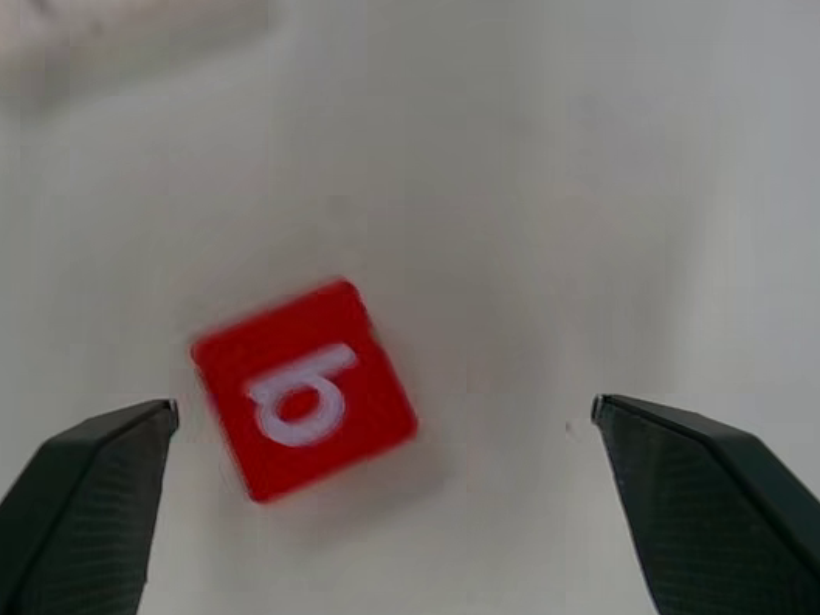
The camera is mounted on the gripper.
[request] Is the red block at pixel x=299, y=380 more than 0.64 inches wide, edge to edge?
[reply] Yep.
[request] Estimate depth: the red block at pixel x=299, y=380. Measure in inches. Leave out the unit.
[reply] 4.7
